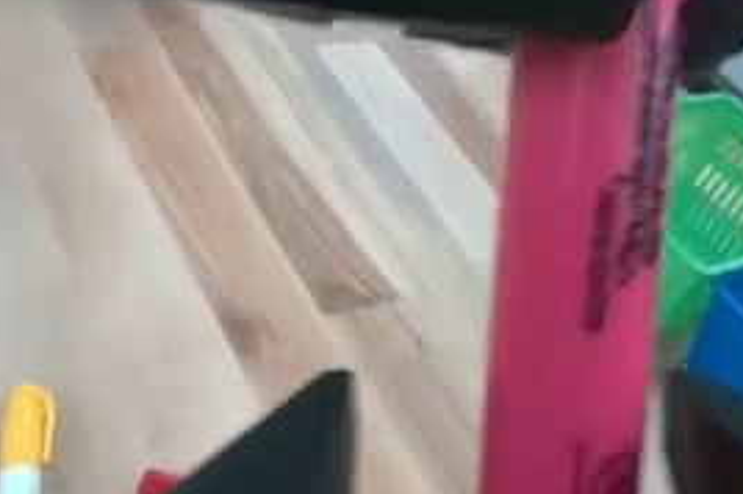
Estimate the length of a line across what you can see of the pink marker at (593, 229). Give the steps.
True span ≈ 1.6 cm
Edge pixels: (501, 222), (661, 235)
Span in the image = √((661 - 501)² + (235 - 222)²) = 161 px
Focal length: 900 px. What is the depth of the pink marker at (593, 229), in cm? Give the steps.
Distance = focal length · true span / span in the image = 900 · 1.6 / 161 = 8.9 cm
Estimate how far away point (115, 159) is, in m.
0.398
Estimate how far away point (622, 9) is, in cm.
8.1
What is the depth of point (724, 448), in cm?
8.8
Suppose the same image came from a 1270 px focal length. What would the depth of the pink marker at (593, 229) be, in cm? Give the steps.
Distance = focal length · true span / span in the image = 1270 · 1.6 / 161 = 12.6 cm
